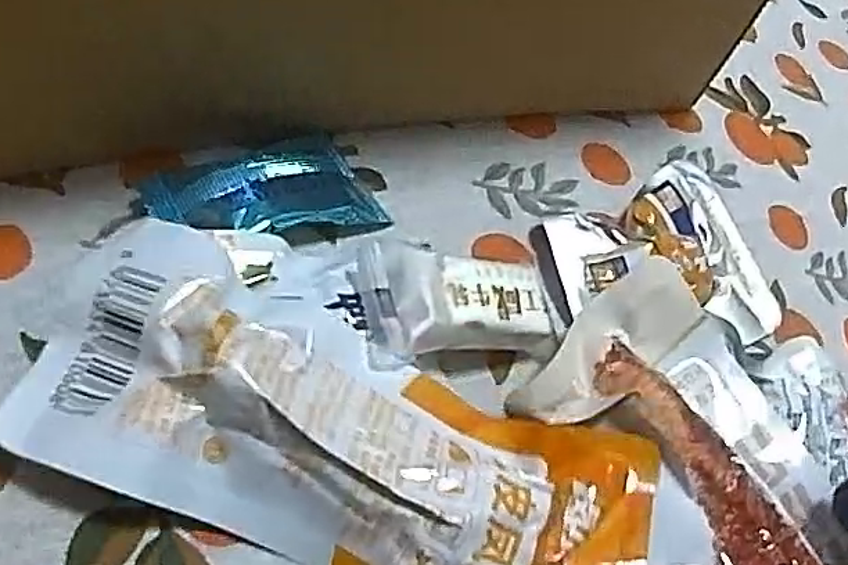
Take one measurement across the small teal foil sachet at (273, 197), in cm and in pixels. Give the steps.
Real size: about 6.4 cm
Edges: (151, 217), (361, 183)
Apparent size = sqrt((361 - 151)^2 + (217 - 183)^2) = 213 px
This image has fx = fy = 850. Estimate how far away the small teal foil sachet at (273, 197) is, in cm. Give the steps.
Depth = focal length * real size / apparent size = 850 * 6.4 / 213 = 25.5 cm
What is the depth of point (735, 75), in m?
0.333
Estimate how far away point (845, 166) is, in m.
0.320
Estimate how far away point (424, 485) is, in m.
0.198
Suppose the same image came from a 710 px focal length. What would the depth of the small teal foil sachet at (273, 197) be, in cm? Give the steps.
Depth = focal length * real size / apparent size = 710 * 6.4 / 213 = 21.3 cm
